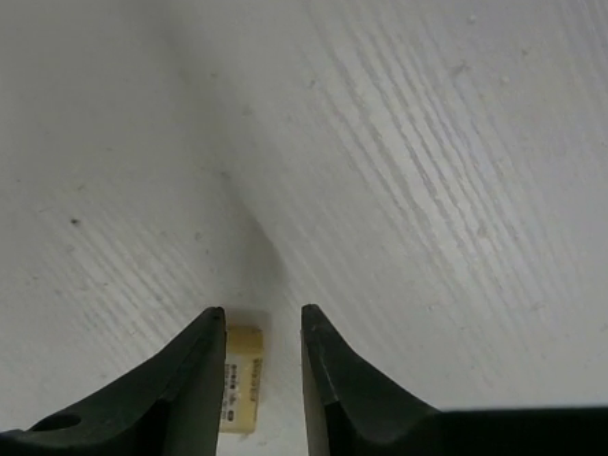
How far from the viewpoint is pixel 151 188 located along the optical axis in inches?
6.36

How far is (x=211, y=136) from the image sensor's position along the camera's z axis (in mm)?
158

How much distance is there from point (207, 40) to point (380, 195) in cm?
6.7

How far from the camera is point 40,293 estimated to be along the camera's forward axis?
169 millimetres

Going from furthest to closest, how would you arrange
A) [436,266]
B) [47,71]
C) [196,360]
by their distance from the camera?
[436,266], [47,71], [196,360]

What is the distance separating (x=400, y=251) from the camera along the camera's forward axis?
0.172m

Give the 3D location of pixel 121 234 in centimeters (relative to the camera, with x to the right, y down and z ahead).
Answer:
(-5.7, 0.2, 16.5)

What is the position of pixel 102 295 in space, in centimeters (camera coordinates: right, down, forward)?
(-6.5, 2.2, 17.0)

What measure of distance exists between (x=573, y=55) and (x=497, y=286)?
0.072m

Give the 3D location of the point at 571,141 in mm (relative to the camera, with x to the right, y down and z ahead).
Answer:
(80, -26, 165)

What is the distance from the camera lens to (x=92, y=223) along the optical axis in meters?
0.164

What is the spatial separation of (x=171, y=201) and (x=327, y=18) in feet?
0.227

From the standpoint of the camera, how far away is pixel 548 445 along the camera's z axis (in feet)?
0.106

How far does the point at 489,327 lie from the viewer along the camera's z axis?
0.595 feet

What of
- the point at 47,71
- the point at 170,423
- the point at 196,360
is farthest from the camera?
the point at 47,71

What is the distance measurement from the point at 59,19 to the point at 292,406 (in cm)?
14.0

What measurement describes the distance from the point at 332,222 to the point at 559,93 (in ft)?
0.249

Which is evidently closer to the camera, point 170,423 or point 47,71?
point 170,423

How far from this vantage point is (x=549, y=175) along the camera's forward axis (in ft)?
0.551

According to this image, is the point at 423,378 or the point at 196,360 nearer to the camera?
the point at 196,360

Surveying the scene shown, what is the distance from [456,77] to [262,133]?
58 mm

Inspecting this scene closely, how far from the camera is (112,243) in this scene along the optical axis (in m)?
0.166

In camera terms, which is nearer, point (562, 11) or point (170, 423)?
point (170, 423)
